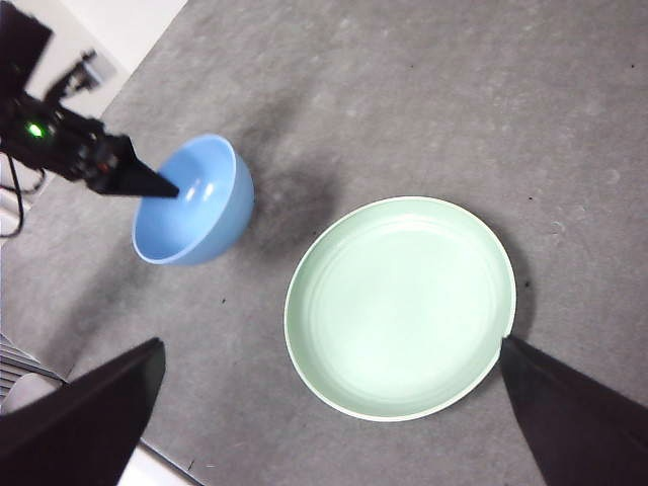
Question: From the tips of the fingers, how far forward along the approach axis is the bowl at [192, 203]? Measure in centimetres. Roughly is fine. Don't use digits.
Answer: Thirty-eight centimetres

Question: depth from camera for the plate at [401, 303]
Measure in centimetres. Roughly is fine. Don't use digits.
Answer: Forty centimetres

Question: Looking at the image, how far left or right of the fingertips is the plate? Measure in centimetres. Roughly is fine. Don't use digits.
Answer: Six centimetres right

Question: How far should you strafe to line up with the bowl? Measure in centimetres. Roughly is fine. Don't use digits.
Answer: Fifteen centimetres left

